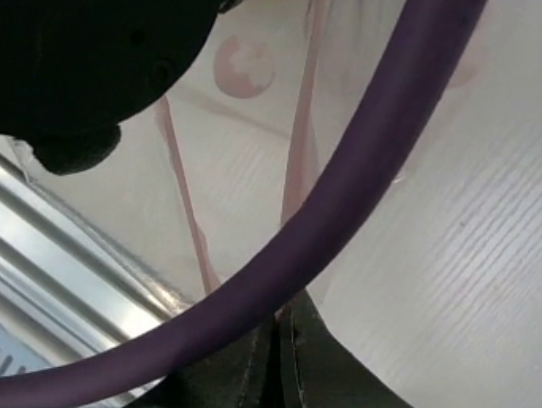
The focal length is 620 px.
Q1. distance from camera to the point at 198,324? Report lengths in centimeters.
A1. I'd say 9.2 centimeters.

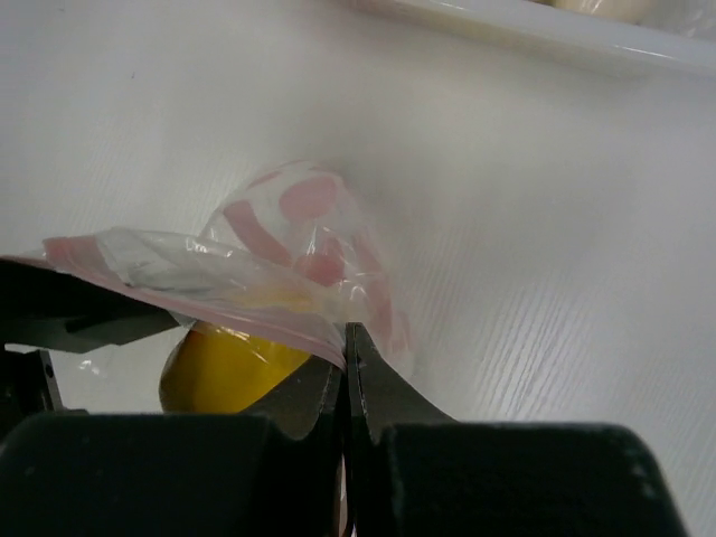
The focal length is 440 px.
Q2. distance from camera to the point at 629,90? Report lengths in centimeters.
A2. I'd say 28.2 centimeters.

